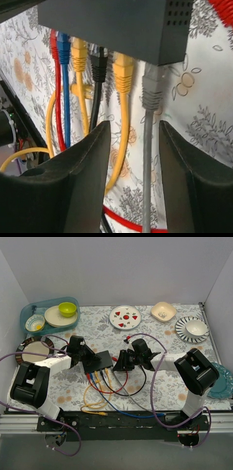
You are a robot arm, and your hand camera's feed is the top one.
fingertips to the grey plug near (152, 88) along approach axis = 0.8 in.
the grey plug near (152, 88) horizontal offset from tool tip = Right 0.4 in.
